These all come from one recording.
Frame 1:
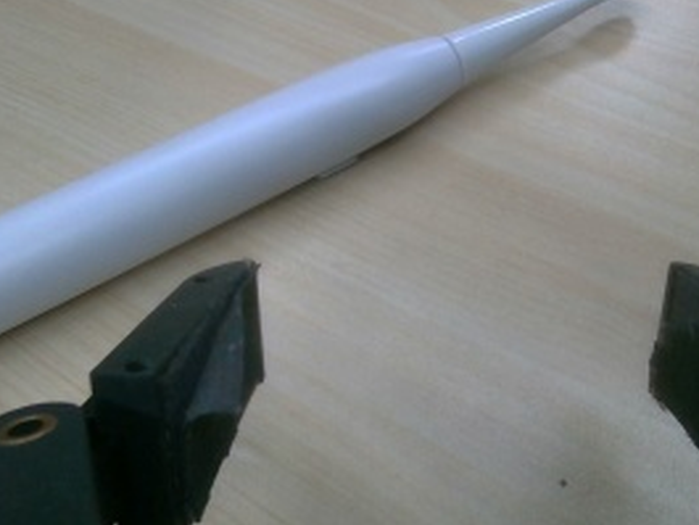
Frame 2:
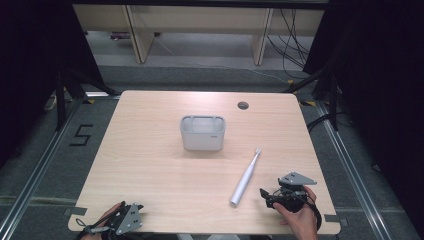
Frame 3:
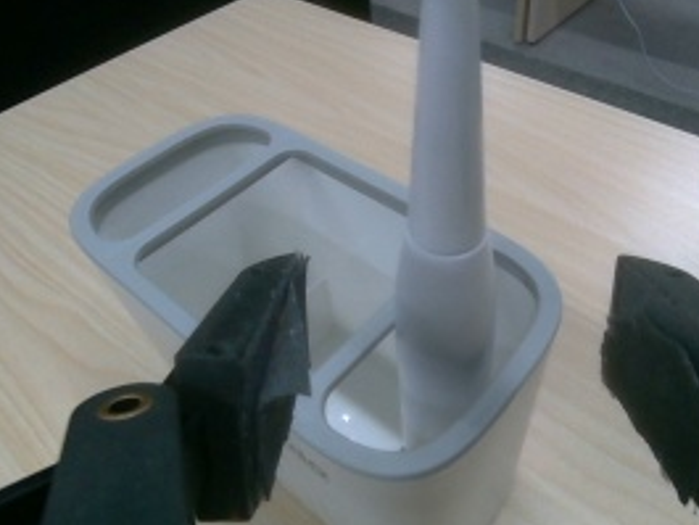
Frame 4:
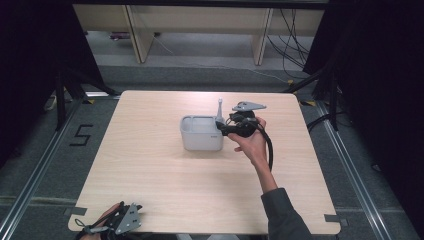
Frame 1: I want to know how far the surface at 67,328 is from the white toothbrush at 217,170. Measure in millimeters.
55 mm
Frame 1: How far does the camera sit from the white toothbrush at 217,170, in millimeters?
152 mm
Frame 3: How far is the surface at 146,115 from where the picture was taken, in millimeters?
436 mm
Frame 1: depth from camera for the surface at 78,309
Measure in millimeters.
154 mm
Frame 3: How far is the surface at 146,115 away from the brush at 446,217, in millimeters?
383 mm
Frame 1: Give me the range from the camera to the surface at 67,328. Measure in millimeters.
152 mm
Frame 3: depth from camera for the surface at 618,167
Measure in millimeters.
341 mm
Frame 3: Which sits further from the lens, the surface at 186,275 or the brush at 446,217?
The surface at 186,275
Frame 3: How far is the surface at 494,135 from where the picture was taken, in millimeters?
376 mm
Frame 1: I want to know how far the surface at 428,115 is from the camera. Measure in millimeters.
178 mm
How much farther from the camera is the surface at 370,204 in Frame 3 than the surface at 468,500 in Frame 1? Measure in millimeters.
73 mm
